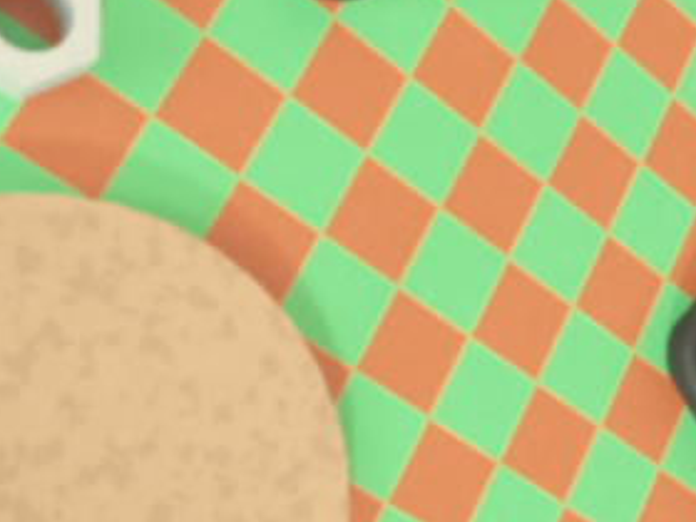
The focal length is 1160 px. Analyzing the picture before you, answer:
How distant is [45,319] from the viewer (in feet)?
0.566

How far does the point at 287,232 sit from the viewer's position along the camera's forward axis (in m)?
0.194

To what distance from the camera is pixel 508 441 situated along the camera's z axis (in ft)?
0.683

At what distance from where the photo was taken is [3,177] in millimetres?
176

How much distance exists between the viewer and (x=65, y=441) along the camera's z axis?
0.172 m

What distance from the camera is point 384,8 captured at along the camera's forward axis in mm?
206
